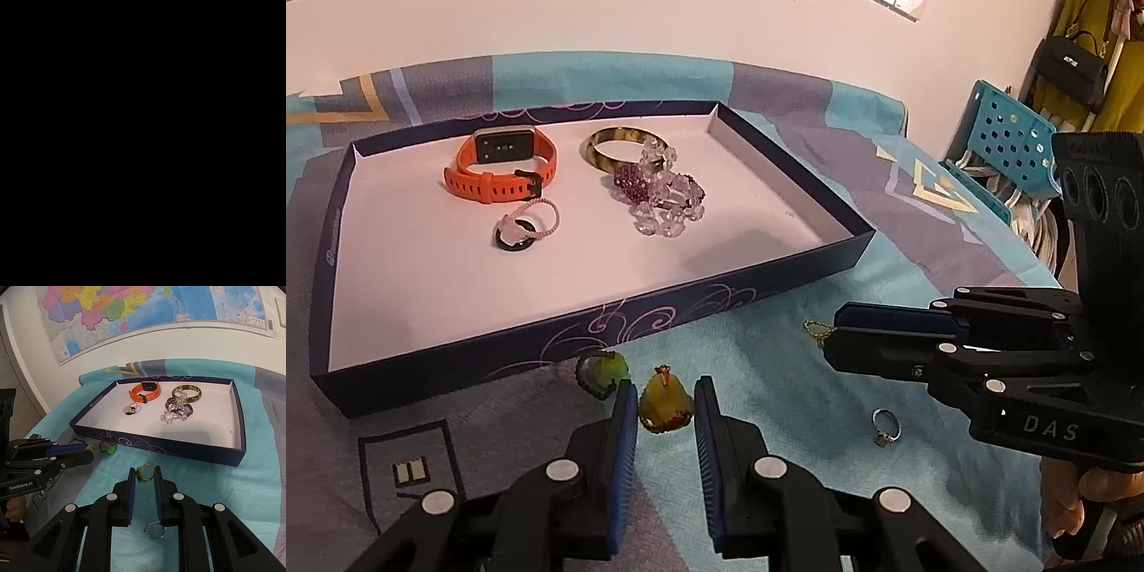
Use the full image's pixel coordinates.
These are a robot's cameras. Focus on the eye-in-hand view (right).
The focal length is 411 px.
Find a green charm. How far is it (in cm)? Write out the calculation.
Location: (603, 373)
Edge pixels: (582, 388), (619, 353)
Size in pixels = √((619 − 582)² + (388 − 353)²) = 51 px
Actual size ≈ 2.1 cm
Depth = focal length × actual size ÷ size in pixels = 411 × 2.1 ÷ 51 = 16.9 cm
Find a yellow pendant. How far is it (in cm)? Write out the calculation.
Location: (664, 408)
Edge pixels: (647, 383), (679, 428)
Size in pixels = √((679 − 647)² + (428 − 383)²) = 55 px
Actual size ≈ 1.7 cm
Depth = focal length × actual size ÷ size in pixels = 411 × 1.7 ÷ 55 = 12.7 cm
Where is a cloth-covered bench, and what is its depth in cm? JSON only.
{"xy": [793, 390], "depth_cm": 18.0}
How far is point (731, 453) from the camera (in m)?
0.086
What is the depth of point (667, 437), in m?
0.154
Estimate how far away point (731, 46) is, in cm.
40.2
